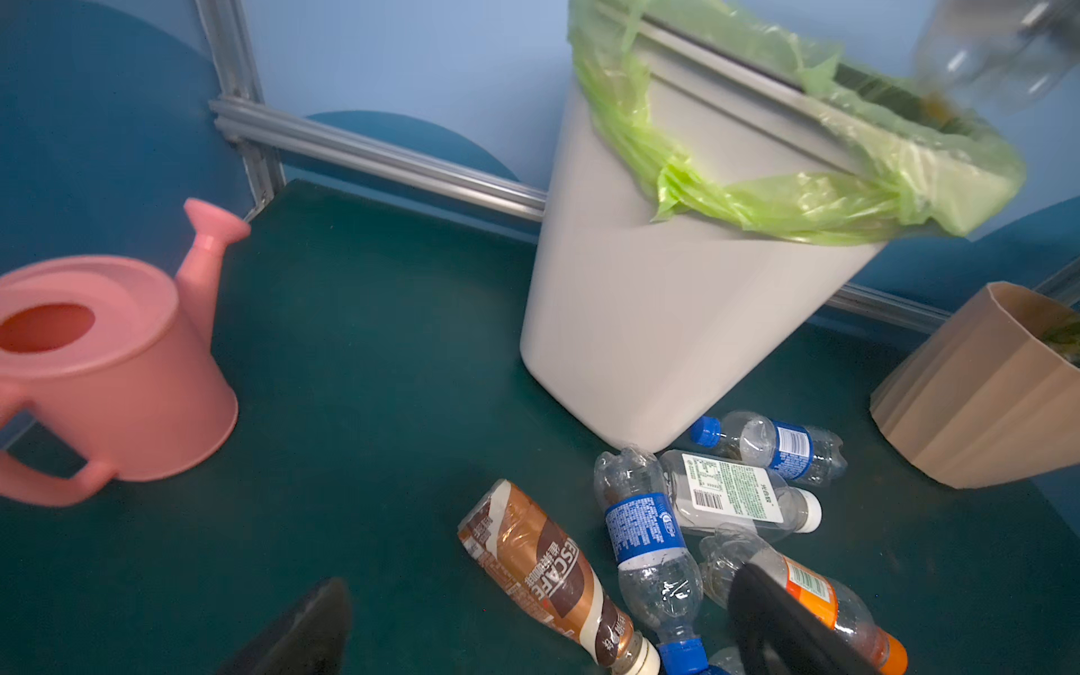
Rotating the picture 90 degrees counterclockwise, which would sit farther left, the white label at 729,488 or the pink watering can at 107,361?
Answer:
The pink watering can
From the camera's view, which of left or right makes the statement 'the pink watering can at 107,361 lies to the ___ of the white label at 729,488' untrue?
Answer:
Right
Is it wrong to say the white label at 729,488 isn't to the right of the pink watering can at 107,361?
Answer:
Yes
